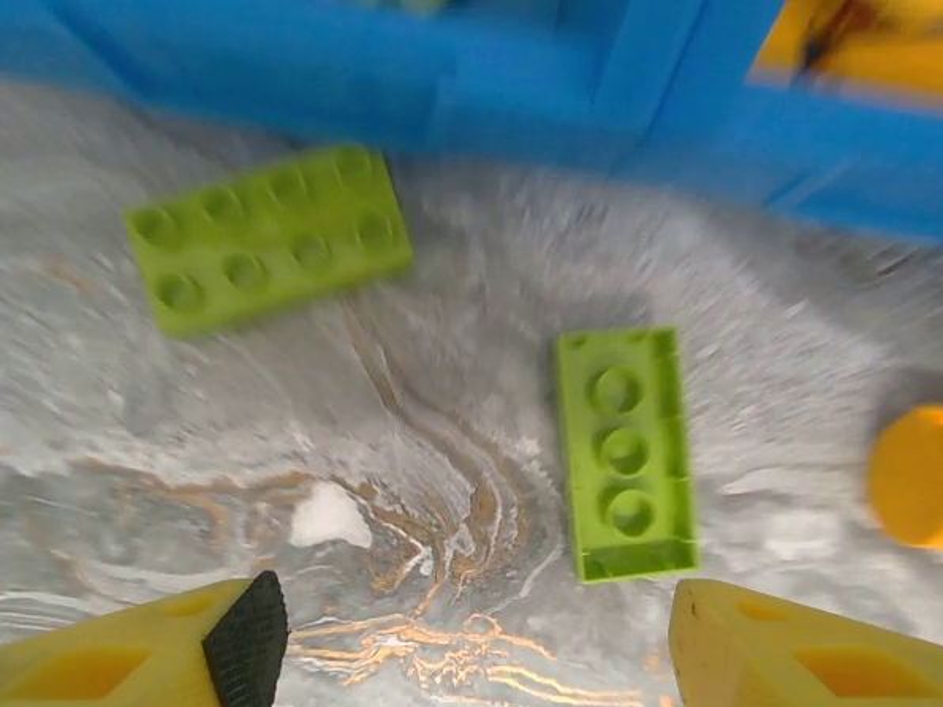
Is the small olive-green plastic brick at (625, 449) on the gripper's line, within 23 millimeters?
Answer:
No.
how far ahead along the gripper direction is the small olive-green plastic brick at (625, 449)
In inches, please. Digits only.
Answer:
2.8
